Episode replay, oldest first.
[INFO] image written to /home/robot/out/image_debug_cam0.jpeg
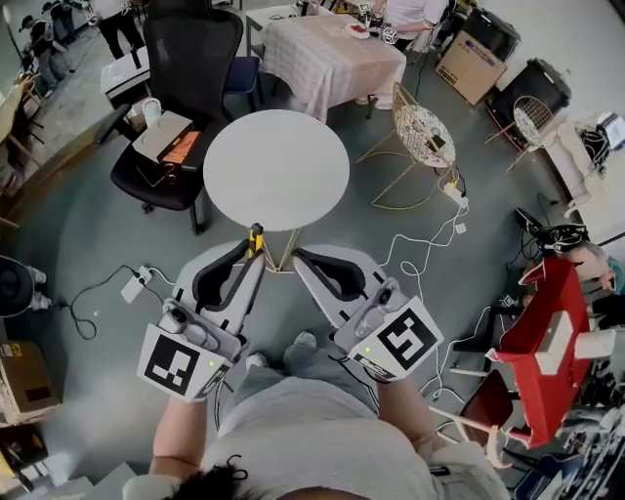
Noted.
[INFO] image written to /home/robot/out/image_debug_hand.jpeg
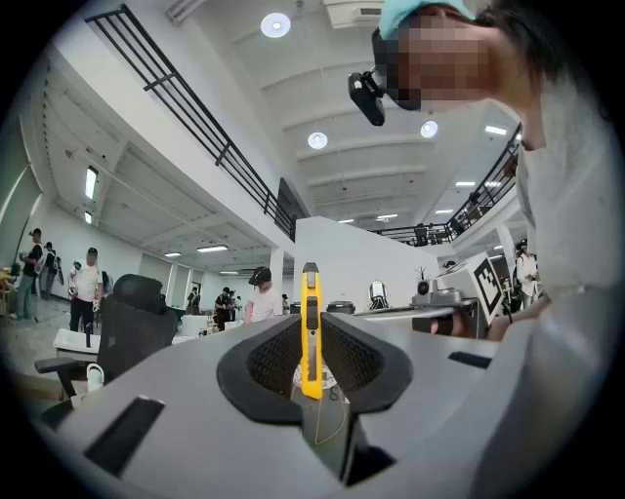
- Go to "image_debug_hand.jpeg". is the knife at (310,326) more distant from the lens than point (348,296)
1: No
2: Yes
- 1
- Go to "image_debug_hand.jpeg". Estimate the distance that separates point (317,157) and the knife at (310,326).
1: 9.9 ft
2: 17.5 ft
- 2
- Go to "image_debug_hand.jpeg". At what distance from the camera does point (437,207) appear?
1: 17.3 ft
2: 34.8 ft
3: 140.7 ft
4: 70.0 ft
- 1
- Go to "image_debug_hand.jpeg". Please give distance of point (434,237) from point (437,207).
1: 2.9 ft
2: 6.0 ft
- 2
